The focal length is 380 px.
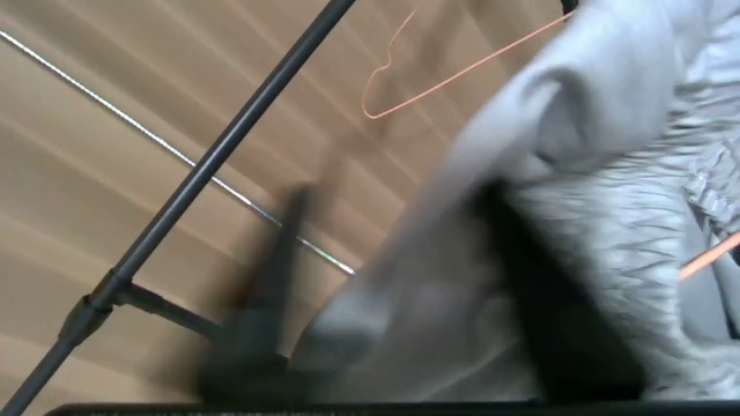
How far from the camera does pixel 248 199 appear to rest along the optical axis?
26.27 inches

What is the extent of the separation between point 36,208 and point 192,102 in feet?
0.876

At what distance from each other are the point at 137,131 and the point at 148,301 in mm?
281

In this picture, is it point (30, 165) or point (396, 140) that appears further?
point (396, 140)

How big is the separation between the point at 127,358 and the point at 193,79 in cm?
48.8

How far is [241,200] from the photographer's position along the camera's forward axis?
0.650 metres

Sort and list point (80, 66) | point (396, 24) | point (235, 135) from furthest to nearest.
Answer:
point (396, 24), point (80, 66), point (235, 135)

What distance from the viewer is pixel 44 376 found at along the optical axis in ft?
1.164

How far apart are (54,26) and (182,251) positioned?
0.363 metres

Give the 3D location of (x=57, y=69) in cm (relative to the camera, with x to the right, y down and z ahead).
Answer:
(-41.6, -18.4, 50.2)

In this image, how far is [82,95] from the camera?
0.522 meters

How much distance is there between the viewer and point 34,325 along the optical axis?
1.860 ft

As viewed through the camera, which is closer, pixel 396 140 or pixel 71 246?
pixel 71 246

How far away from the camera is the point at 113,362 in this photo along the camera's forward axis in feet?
2.089

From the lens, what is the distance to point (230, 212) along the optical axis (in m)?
0.654

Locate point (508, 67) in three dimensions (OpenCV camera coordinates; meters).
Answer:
(0.324, -0.321, 0.861)

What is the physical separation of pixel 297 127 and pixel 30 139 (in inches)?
14.88

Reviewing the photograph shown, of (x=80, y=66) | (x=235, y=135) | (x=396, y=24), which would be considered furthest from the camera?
(x=396, y=24)

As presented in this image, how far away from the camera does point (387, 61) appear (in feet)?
2.396

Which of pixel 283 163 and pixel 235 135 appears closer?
pixel 235 135

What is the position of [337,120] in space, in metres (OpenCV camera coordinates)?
(-0.057, -0.165, 0.718)

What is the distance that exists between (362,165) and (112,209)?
0.440 m

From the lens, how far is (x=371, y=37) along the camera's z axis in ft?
2.300
